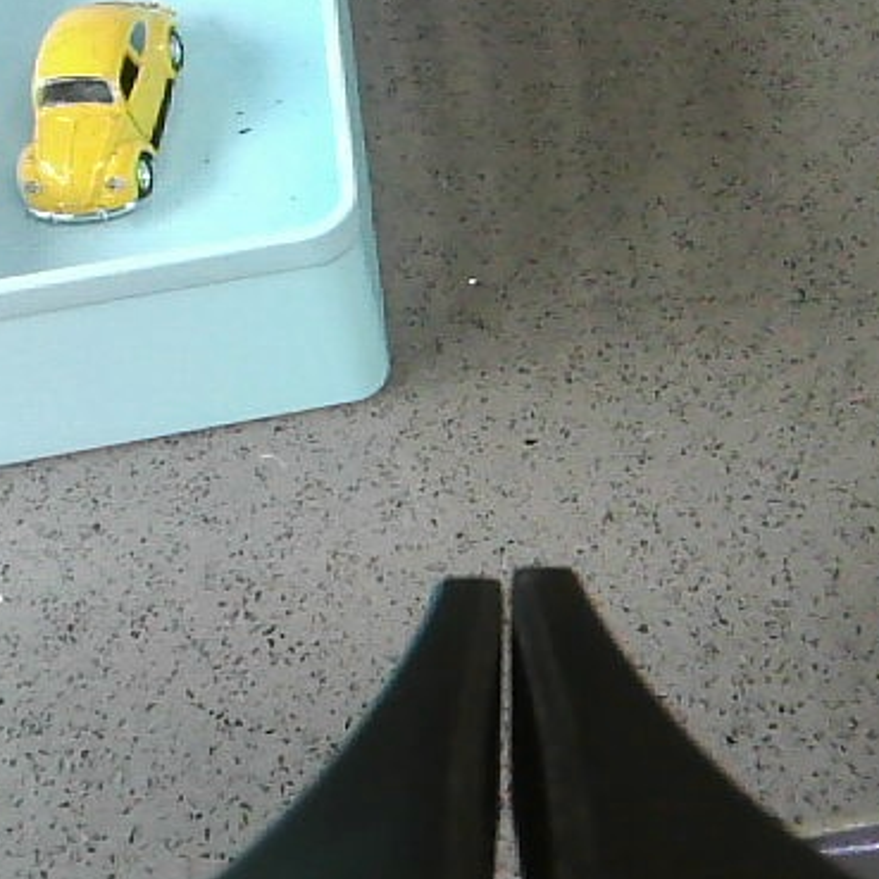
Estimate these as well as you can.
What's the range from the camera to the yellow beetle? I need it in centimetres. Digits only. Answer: 44.9
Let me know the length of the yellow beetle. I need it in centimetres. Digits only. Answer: 8.9
